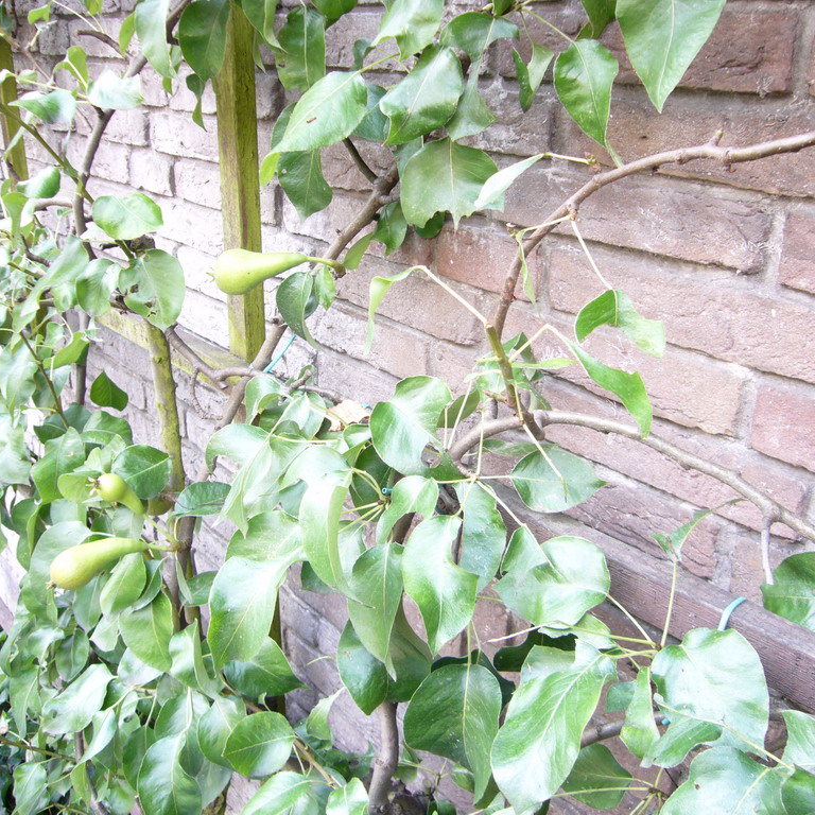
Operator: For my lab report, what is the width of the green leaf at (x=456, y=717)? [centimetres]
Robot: Approximately 5.9 cm.
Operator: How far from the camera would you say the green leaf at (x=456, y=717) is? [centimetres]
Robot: The camera is 63.1 cm from the green leaf at (x=456, y=717).
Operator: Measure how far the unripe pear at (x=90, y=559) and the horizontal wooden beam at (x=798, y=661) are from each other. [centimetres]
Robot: That's roughly 47.7 cm.
